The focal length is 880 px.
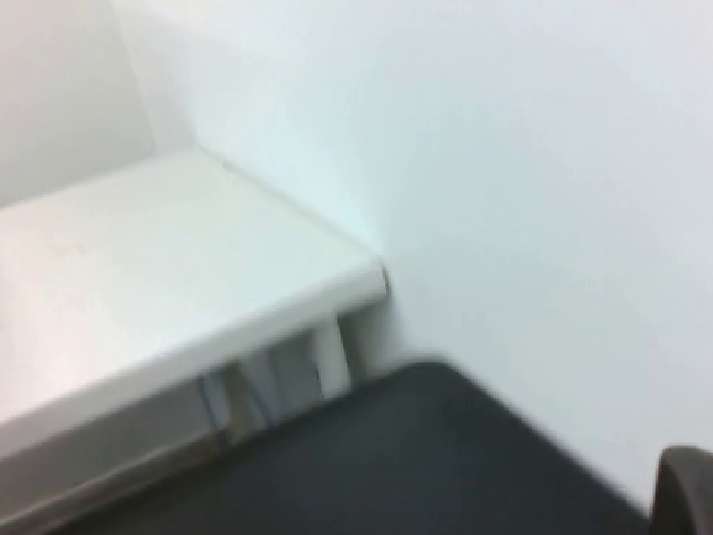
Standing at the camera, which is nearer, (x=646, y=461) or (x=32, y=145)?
(x=646, y=461)

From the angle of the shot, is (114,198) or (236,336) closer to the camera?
(236,336)

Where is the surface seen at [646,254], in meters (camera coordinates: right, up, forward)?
(0.168, 0.008, 0.511)

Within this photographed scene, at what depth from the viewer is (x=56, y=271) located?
1079mm

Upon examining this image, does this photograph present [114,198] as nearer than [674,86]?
No

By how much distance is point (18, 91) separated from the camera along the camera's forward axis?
136.7 centimetres

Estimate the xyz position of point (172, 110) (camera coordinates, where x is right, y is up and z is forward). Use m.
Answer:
(-0.262, 0.226, 1.262)

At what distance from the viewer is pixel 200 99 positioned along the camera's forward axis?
1.138 m

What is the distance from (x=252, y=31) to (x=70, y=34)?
594mm

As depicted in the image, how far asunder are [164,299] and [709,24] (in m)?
0.680

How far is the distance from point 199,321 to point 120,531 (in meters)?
0.266

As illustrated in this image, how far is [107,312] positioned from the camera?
0.962m

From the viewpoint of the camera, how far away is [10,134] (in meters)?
1.382

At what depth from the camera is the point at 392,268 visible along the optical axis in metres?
0.823

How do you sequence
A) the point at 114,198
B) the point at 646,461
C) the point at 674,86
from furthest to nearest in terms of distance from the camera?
the point at 114,198
the point at 646,461
the point at 674,86

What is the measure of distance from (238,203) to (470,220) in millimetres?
547

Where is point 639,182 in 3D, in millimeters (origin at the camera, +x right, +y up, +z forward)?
(158, 47, 494)

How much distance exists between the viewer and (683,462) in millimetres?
106

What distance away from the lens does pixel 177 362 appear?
868 mm

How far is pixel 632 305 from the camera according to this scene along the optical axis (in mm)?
540

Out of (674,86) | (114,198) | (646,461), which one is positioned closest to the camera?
(674,86)

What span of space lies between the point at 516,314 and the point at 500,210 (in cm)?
8.4

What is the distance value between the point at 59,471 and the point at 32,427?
0.648 meters
